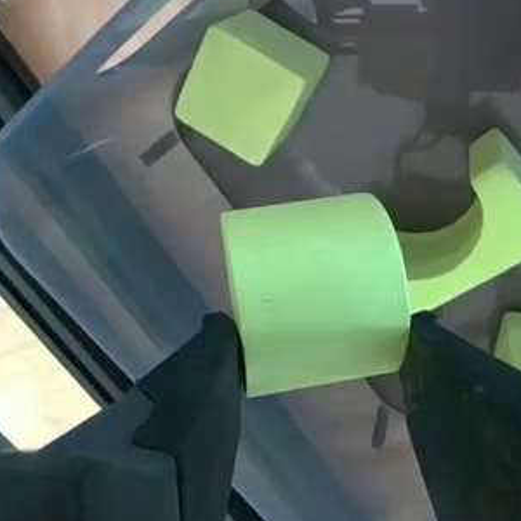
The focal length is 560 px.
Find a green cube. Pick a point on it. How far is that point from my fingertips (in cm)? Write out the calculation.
Where the fingertips would meet: at (317, 346), depth ≈ 11.0 cm
Green cube: at (247, 87), depth ≈ 15.0 cm
Ahead = object depth − fingertip depth = 15.0 − 11.0 = 4.0 cm
Right of the fingertips ≈ -1.5 cm
Down from the fingertips ≈ -6.2 cm
Distance = √(ahead² + right² + down²) = √(4.0² + (-1.5)² + (-6.2)²) = 7.5 cm
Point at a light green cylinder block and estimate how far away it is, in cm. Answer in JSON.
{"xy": [311, 292], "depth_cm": 9.5}
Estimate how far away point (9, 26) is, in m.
0.196
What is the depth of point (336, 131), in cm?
18.5
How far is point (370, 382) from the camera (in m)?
0.237
